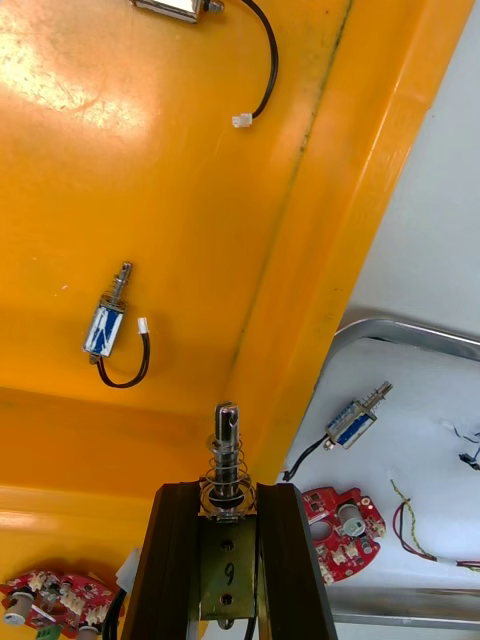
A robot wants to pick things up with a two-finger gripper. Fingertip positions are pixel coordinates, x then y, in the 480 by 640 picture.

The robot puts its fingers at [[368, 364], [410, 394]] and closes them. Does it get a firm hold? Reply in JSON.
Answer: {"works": false, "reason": "slips"}

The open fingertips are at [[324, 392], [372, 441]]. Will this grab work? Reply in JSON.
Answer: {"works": true}

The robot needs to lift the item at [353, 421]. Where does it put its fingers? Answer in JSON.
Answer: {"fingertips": [[335, 399], [371, 428]]}

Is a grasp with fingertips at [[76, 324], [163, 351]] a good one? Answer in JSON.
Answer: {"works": true}

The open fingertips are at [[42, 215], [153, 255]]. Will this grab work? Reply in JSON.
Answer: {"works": false, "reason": "misses"}

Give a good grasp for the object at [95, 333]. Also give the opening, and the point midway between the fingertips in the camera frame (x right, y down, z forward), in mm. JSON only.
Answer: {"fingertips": [[74, 306], [175, 339]], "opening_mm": 58, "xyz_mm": [-58, 7, 217]}

